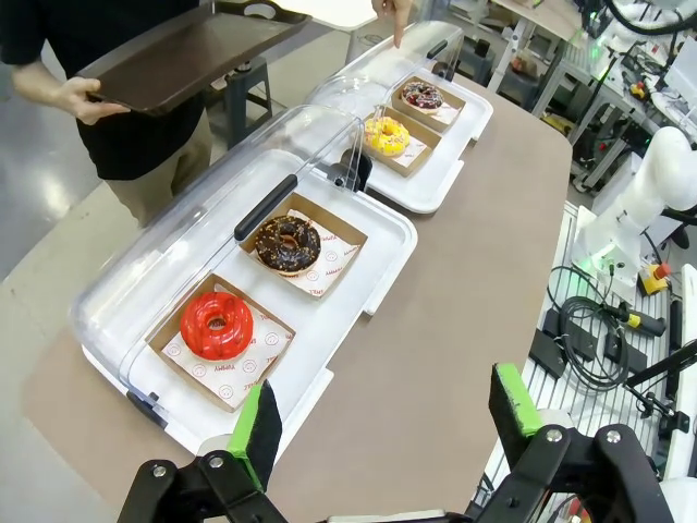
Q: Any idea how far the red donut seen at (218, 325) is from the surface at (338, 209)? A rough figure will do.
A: Approx. 27 cm.
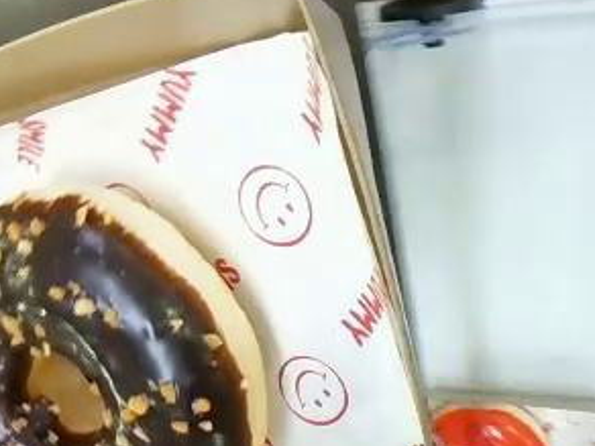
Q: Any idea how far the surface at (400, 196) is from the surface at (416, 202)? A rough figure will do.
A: Approx. 1 cm.
